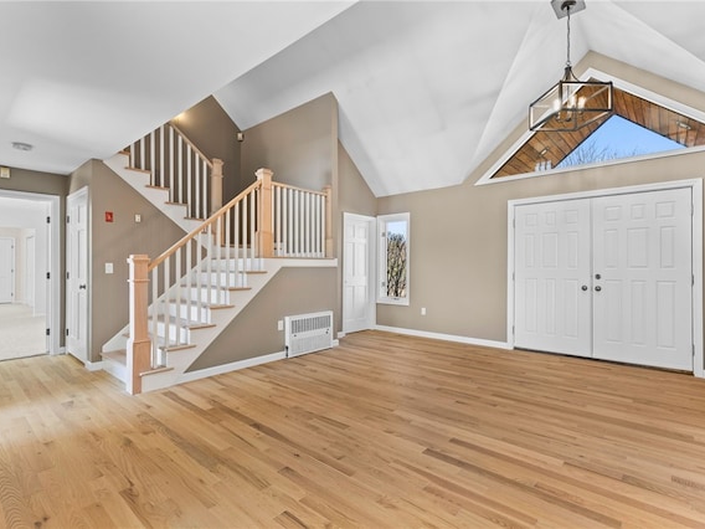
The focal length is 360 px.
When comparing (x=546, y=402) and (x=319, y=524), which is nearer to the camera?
(x=319, y=524)

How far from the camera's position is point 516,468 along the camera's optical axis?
2.11 metres

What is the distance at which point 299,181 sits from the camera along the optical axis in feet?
18.8

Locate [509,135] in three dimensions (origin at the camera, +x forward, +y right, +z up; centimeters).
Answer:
(502, 217, 178)

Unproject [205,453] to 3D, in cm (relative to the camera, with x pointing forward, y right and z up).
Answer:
(226, -93, -119)

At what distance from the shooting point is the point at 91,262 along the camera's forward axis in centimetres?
411

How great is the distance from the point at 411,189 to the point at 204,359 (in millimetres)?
4153

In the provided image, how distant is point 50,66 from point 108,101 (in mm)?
474

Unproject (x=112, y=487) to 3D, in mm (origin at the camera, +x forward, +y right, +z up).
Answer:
(1916, -1285, -1192)

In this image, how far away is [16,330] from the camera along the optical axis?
20.1 feet

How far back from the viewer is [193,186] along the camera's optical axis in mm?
5382

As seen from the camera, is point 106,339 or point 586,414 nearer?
point 586,414

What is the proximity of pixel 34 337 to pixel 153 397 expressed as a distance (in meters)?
4.10

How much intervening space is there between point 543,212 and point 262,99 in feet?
15.4

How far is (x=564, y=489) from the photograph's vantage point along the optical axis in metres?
1.91

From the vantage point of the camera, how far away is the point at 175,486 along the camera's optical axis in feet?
6.34

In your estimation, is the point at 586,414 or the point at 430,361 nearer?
the point at 586,414

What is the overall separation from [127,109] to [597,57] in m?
5.10

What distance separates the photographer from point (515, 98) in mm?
4538

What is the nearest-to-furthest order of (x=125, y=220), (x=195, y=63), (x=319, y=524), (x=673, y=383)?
(x=319, y=524) → (x=195, y=63) → (x=673, y=383) → (x=125, y=220)

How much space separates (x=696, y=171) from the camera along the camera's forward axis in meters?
3.87

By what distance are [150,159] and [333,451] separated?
172 inches

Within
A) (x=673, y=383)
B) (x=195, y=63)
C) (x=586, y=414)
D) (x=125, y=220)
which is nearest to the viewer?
(x=195, y=63)
